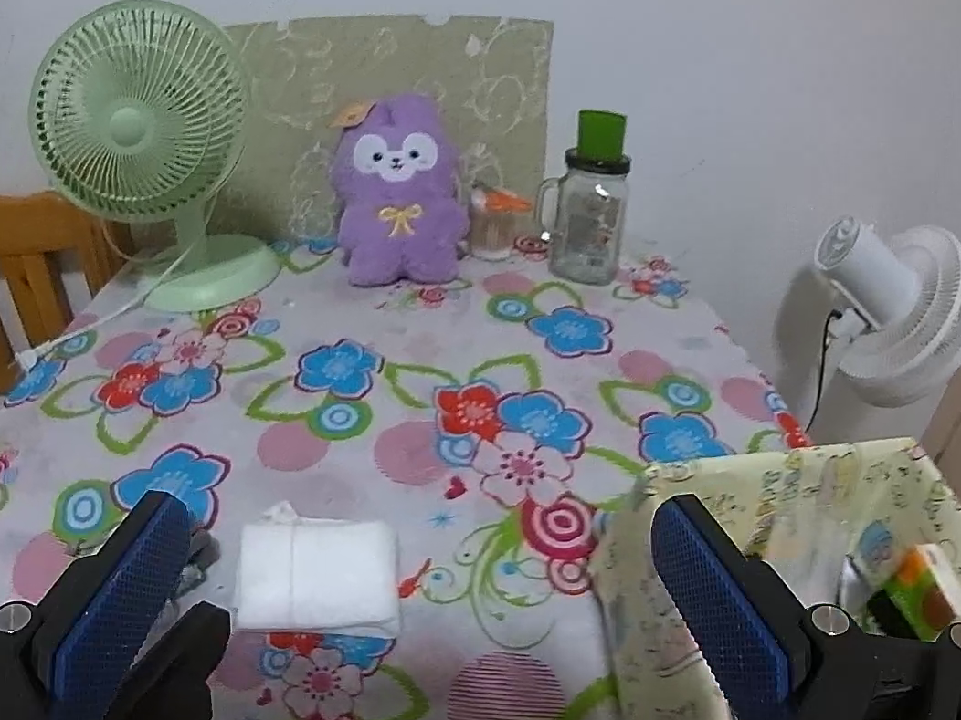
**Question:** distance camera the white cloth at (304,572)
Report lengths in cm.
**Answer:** 27.8 cm

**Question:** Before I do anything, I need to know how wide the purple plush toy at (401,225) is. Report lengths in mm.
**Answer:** 125 mm

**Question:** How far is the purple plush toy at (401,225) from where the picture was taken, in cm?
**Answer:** 57.9 cm

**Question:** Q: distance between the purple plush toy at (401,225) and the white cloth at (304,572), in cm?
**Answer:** 38.9 cm

